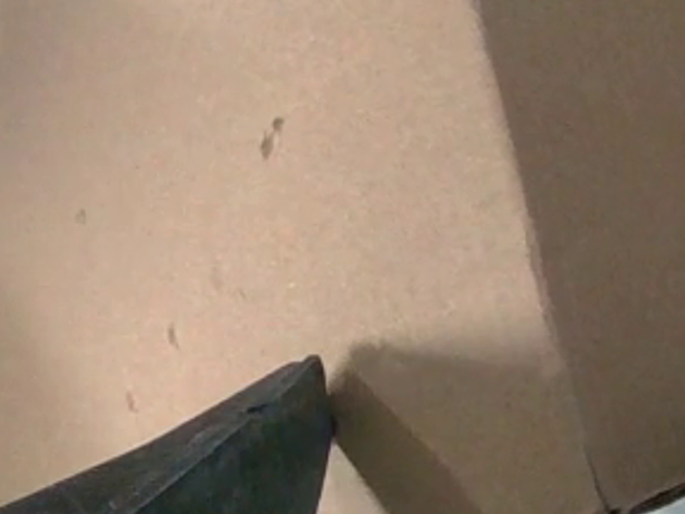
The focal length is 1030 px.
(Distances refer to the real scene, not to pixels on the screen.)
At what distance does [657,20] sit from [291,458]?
8.6 cm

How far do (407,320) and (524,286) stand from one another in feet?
0.070

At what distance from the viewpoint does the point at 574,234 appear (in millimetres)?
127

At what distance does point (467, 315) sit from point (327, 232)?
0.096ft

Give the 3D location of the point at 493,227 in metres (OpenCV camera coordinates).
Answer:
(0.019, -0.004, 0.127)

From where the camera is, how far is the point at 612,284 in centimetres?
12.9

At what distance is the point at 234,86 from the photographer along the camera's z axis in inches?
6.60

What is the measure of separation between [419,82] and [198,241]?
0.056 metres

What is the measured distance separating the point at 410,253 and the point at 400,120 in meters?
0.018

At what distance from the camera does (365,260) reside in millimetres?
146

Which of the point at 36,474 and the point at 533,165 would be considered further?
the point at 36,474

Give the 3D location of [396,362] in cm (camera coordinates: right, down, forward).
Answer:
(0.8, 1.4, 14.2)

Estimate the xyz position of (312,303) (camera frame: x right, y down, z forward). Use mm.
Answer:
(-4, 7, 155)

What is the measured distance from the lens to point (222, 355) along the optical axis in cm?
17.3

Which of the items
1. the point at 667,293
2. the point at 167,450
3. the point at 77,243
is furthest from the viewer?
the point at 77,243

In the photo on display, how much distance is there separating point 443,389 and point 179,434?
34 mm

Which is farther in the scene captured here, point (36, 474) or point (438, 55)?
point (36, 474)

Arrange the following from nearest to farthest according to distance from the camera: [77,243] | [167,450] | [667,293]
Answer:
[167,450], [667,293], [77,243]

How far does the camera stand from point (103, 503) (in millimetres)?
99

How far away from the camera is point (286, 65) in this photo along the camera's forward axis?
15.7cm

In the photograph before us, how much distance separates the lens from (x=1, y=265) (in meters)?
0.228

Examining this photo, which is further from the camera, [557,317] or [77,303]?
[77,303]

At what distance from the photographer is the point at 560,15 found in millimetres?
139
